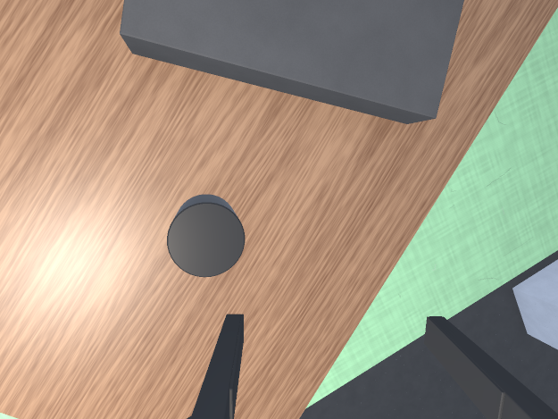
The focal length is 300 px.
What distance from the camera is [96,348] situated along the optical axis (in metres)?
0.226

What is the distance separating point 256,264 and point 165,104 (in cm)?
13.9

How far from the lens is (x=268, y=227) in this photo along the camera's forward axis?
0.245m

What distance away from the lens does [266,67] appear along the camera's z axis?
0.193m

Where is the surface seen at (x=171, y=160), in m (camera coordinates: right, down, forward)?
(-0.079, -0.036, 0.220)

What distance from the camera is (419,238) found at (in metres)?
0.280

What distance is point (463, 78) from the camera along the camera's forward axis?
267mm

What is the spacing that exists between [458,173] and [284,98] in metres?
0.172

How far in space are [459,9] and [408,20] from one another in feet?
0.134

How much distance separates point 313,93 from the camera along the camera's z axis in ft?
0.721

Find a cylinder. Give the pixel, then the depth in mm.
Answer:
(205, 236), 181 mm

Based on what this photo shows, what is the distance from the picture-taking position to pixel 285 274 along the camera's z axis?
254 mm

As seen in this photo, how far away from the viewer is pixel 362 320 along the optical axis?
10.94 inches

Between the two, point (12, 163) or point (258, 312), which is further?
point (258, 312)

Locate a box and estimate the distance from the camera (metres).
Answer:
(305, 29), 0.196 metres

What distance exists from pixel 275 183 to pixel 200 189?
5.8cm

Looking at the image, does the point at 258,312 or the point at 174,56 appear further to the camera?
the point at 258,312

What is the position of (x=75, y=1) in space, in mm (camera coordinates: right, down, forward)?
(-133, -136, 192)
